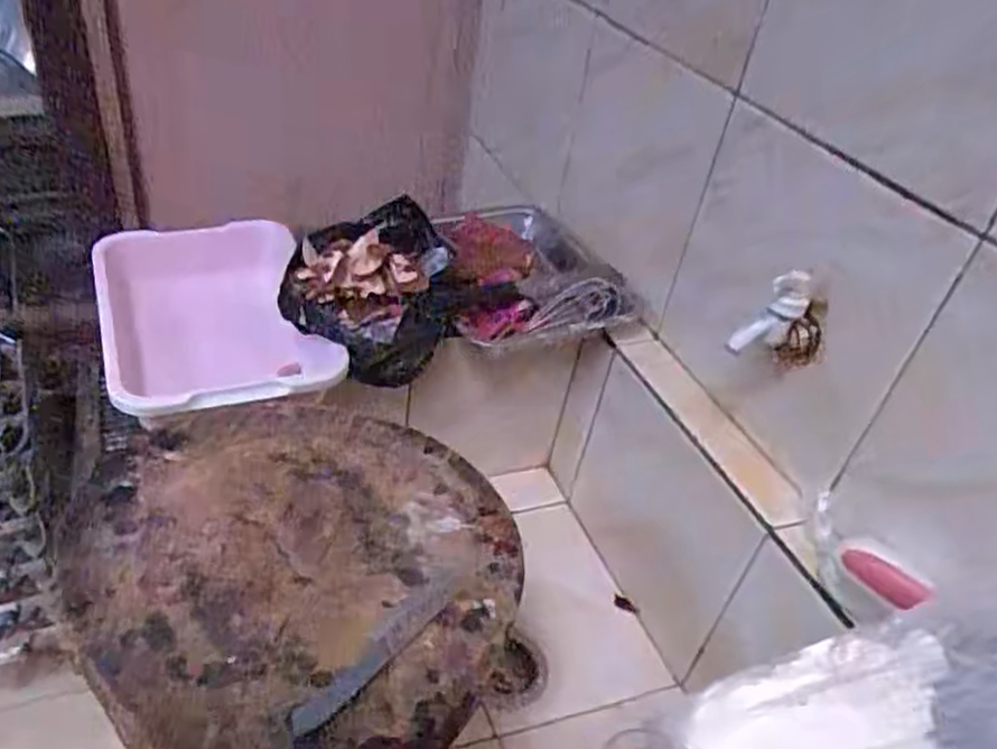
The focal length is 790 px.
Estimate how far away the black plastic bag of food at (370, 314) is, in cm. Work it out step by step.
Opposite edges: (399, 195), (399, 387)
Real size across the line of sight ≈ 21.6 cm
Size in pixels = 387 - 195 = 192 px
Depth = focal length × real size / size in pixels = 790 × 21.6 / 192 = 88.9 cm
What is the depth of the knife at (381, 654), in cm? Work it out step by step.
Opposite edges: (291, 735), (453, 573)
Real size across the line of sight ≈ 16.6 cm
Size in pixels = √((453 - 291)² + (735 - 573)²) = 229 px
Depth = focal length × real size / size in pixels = 790 × 16.6 / 229 = 57.3 cm
